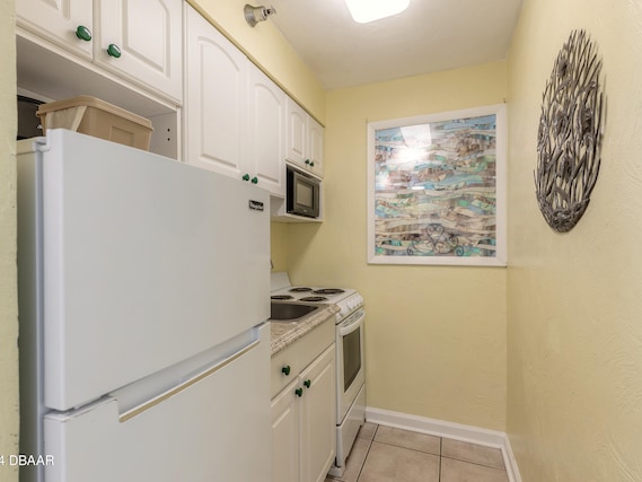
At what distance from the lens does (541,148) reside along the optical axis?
1.18m

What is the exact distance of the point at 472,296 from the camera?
2.10 metres

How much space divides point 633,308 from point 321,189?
2014 millimetres

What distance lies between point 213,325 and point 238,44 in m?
1.30

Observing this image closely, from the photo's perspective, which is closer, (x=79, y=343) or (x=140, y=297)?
(x=79, y=343)

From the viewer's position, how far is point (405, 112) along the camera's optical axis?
7.46 ft

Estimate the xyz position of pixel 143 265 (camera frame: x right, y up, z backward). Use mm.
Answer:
(-340, -48, -604)

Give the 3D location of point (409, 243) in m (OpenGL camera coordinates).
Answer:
(0.64, -0.02, -2.26)

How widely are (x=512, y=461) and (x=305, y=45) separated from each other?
2.72 m

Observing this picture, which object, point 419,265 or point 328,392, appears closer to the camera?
point 328,392

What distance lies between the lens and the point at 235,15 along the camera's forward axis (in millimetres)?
1409

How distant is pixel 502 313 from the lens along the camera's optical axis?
2039mm

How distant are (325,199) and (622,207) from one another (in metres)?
1.96

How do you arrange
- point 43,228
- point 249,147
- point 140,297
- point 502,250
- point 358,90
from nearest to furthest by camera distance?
point 43,228 < point 140,297 < point 249,147 < point 502,250 < point 358,90

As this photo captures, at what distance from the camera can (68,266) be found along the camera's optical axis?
485 millimetres

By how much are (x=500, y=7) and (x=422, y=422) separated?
2.57 metres

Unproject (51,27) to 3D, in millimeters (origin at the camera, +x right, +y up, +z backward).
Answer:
(-660, 522, -773)

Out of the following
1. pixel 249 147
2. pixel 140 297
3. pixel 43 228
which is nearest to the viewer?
pixel 43 228

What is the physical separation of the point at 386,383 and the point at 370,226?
1.17 metres

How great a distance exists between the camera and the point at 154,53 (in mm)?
1042

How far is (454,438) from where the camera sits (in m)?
2.12

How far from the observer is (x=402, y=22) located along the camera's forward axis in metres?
1.70

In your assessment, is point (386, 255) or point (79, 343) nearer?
point (79, 343)
